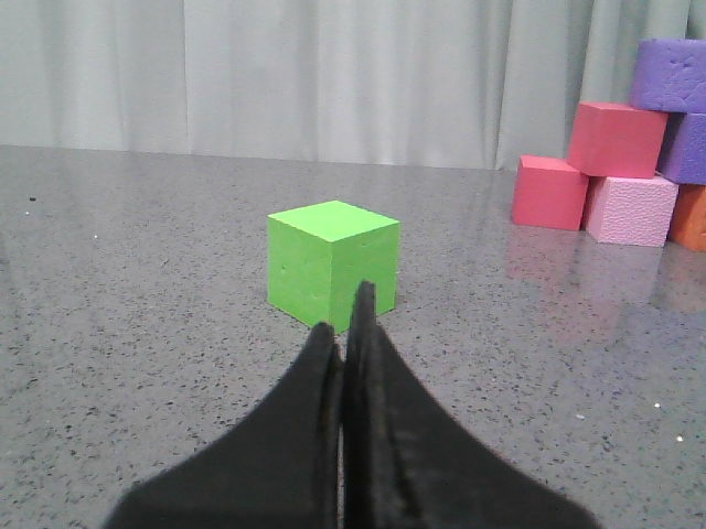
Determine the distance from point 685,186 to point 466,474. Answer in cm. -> 52.7
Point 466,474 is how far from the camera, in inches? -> 2.6
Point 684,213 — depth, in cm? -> 50.6
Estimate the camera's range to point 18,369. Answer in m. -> 0.278
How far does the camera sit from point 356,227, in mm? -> 323
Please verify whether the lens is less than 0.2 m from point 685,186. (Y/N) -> N.
